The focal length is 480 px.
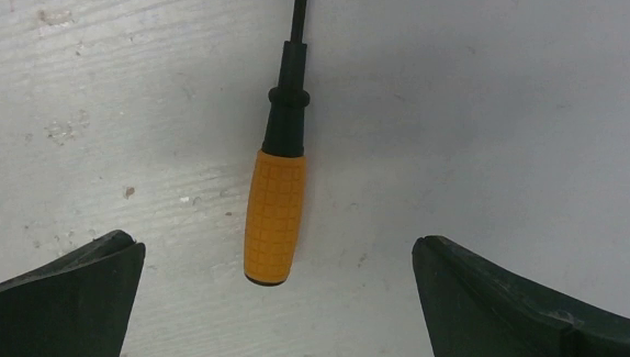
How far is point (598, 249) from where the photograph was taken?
0.743 ft

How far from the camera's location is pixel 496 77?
0.195 m

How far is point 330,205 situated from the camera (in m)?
0.208

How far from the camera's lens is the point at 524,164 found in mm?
209

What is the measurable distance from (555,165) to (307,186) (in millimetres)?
107

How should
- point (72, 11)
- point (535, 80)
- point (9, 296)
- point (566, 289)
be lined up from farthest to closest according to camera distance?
point (566, 289)
point (535, 80)
point (72, 11)
point (9, 296)

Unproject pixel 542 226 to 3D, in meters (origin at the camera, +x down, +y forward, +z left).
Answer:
(0.022, 0.220, -0.102)

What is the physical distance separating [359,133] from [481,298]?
0.107 metres

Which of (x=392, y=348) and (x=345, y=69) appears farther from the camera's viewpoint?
(x=392, y=348)

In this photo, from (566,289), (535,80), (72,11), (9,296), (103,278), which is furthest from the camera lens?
(566,289)

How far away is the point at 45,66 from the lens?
178 millimetres

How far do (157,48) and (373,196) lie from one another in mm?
107

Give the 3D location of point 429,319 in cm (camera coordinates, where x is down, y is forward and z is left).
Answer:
(4.0, 13.8, -3.3)

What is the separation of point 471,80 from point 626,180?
87mm

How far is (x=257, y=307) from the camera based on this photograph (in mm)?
223

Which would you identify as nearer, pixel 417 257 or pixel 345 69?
pixel 417 257

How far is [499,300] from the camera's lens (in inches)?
3.70

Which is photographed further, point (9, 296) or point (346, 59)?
point (346, 59)

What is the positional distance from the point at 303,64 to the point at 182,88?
4.9 cm

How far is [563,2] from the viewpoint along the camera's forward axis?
0.187 meters

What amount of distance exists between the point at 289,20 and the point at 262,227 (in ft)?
0.263

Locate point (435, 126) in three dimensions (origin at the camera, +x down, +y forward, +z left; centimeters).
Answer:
(-2.1, 20.0, -4.9)

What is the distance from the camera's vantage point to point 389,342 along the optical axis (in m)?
0.236
